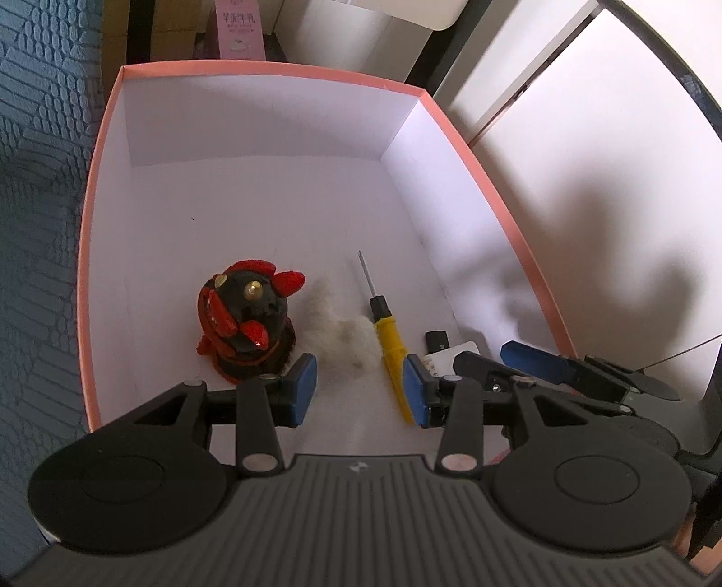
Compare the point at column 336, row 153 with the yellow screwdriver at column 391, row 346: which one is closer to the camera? the yellow screwdriver at column 391, row 346
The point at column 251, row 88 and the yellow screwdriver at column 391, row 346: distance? 25.4 centimetres
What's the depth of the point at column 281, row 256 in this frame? 29.2 centimetres
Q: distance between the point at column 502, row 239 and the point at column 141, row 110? 33.1 centimetres
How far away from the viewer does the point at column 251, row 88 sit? 25.0 centimetres
